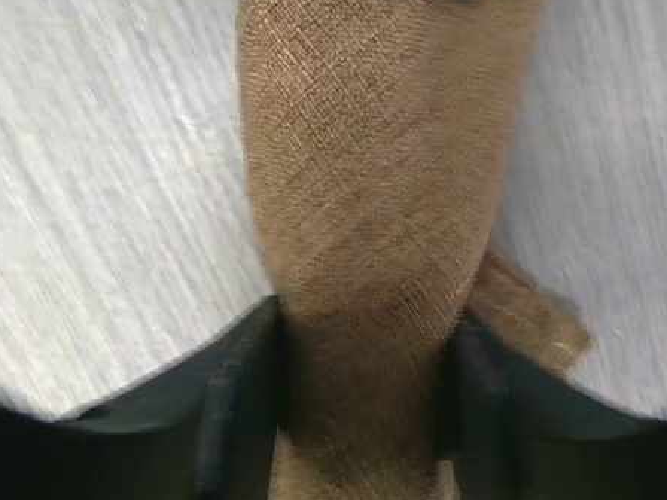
Along the camera's viewing axis, the roll @ <374, 140> is 10.7 centimeters out.
The camera depth at the spot at pixel <426, 179> is 10.9 centimeters.
The depth of the spot at pixel <282, 298> is 12.5 centimeters.
A string stretched from the spot at pixel <426, 179> to the roll @ <374, 140> would measure 1.2 centimeters.
Seen from the camera, the spot at pixel <544, 258> lies further off than the spot at pixel <386, 81> by about 4.2 centimeters.
Looking through the camera, the spot at pixel <500, 161> is about 11.7 centimeters away.
The depth of the spot at pixel <492, 81> is 11.0 centimeters.
From where the picture was taken, the spot at pixel <420, 246> is about 11.2 centimeters away.
